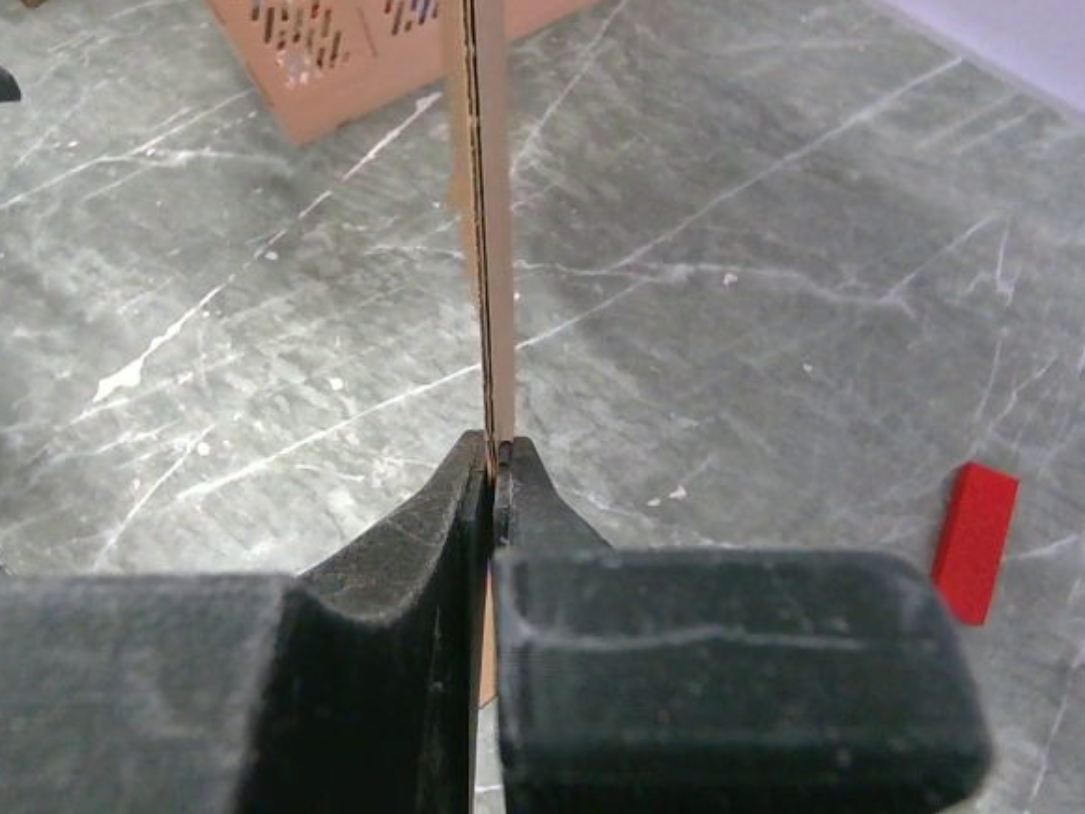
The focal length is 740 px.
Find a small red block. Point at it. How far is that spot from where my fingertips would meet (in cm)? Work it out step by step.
Where the fingertips would meet: at (512, 443), depth ≈ 14.9 cm
Small red block: at (968, 562), depth ≈ 39.9 cm
Forward = object depth − fingertip depth = 39.9 − 14.9 = 25.0 cm
Right of the fingertips ≈ 24.5 cm
Down from the fingertips ≈ 9.4 cm
Straight-line distance = √(forward² + right² + down²) = √(25.0² + 24.5² + 9.4²) = 36.2 cm
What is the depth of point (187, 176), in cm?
54.9
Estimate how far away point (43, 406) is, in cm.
49.1
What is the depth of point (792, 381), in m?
0.46
